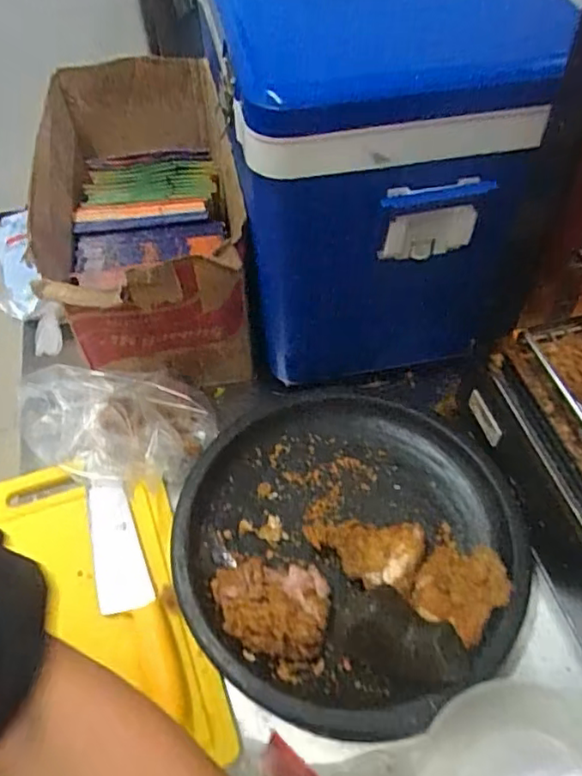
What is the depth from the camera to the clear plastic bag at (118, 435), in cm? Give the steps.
Edges: (20, 409), (217, 432)
Actual span across the view ≈ 23.0 cm
Span in pixels = sqrt((217 - 20)^2 + (432 - 409)^2) = 198 px
Focal length ≈ 590 px
Depth = focal length * actual span / span in pixels = 590 * 23.0 / 198 = 68.5 cm
